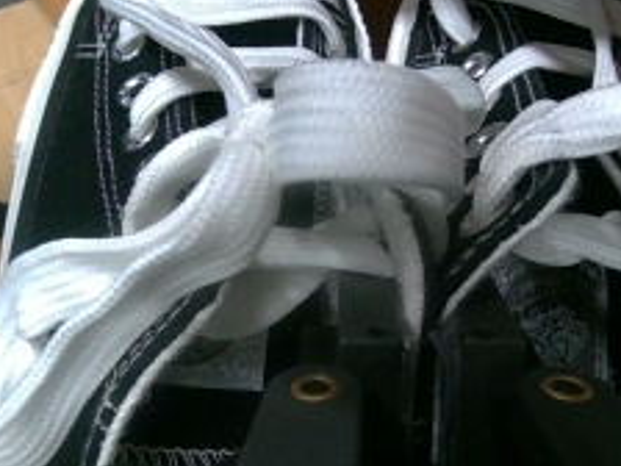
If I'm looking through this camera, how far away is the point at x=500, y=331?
Depth: 7.9 centimeters.

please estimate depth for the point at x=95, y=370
Roughly 9.6 centimeters.

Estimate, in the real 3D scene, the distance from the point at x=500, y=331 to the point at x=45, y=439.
About 7.3 centimeters.

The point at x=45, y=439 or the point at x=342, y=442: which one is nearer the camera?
That would be the point at x=342, y=442.

